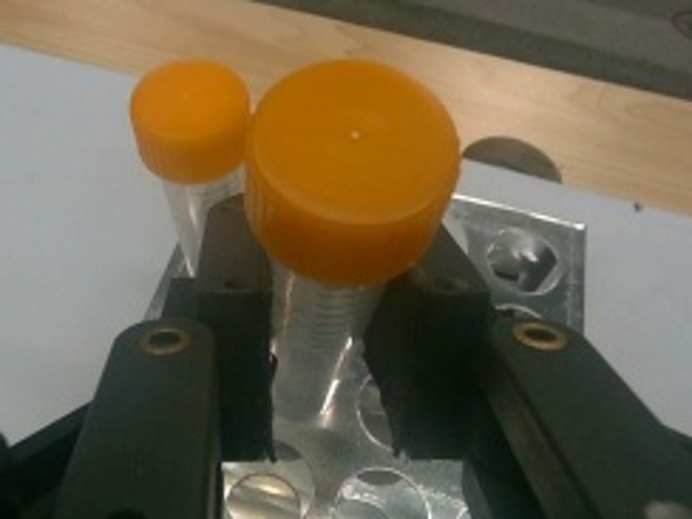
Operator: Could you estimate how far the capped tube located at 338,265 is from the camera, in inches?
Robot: 2.2 inches from the camera.
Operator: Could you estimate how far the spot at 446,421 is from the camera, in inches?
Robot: 3.2 inches from the camera.
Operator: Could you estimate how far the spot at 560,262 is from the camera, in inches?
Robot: 6.5 inches from the camera.
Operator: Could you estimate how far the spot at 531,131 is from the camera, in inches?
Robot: 12.9 inches from the camera.
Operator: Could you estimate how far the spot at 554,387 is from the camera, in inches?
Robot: 2.7 inches from the camera.
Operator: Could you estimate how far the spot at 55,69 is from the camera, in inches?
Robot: 11.0 inches from the camera.
